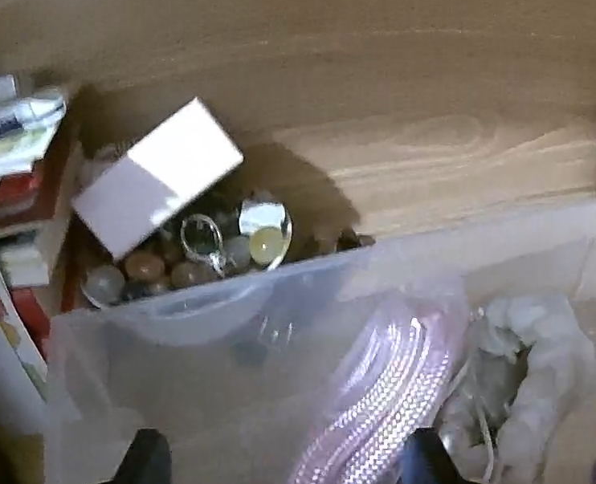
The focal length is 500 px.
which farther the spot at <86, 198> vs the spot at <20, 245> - The spot at <86, 198>.
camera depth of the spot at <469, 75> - 11 inches.
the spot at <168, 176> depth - 8 inches.
